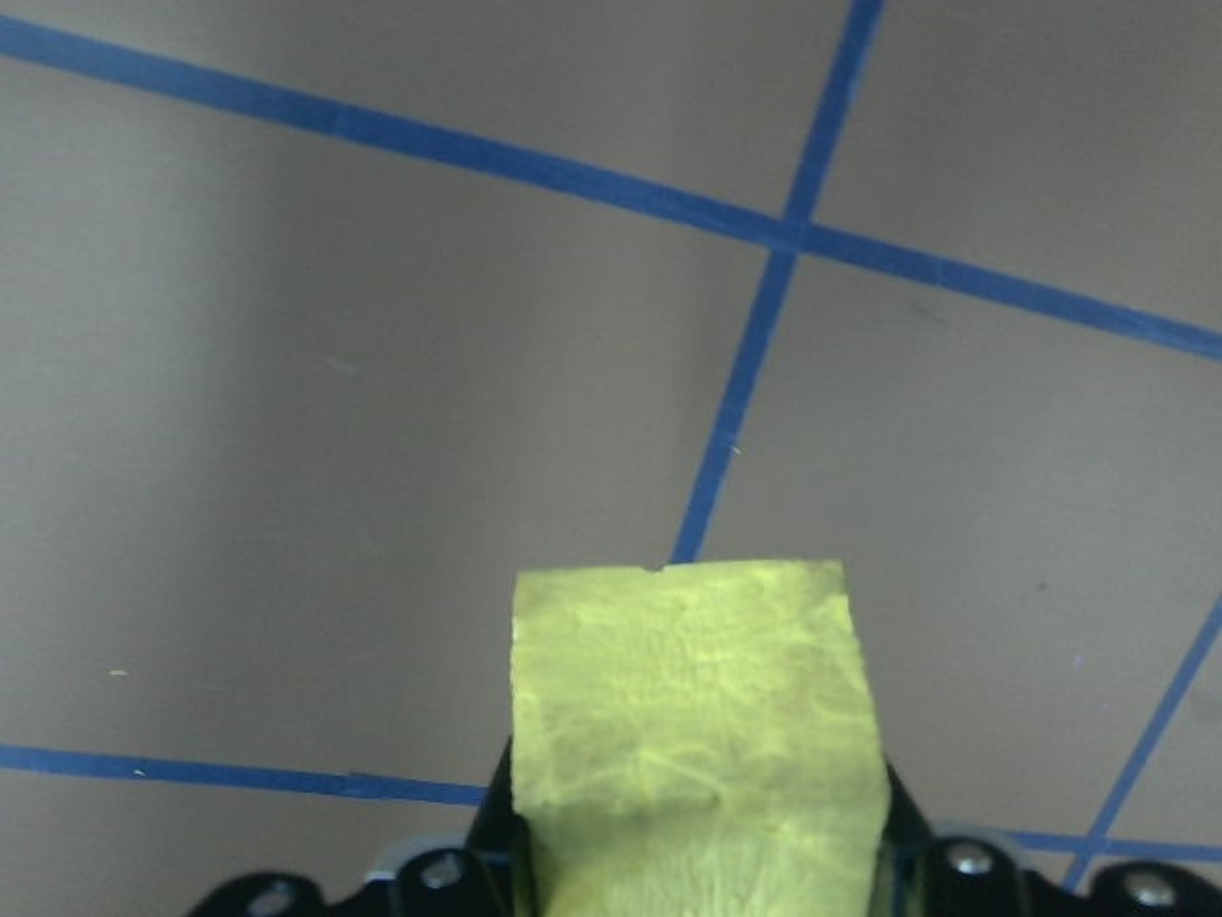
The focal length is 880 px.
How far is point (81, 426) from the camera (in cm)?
27.3
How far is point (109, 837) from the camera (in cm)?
32.9
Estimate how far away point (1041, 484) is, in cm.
33.7
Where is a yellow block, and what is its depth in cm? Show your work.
Location: (701, 772)
Edge pixels: (514, 739), (877, 739)
Span in the image = 877 - 514 = 363 px
Physical span ~ 5.5 cm
Distance = focal length * physical span / span in the image = 880 * 5.5 / 363 = 13.3 cm
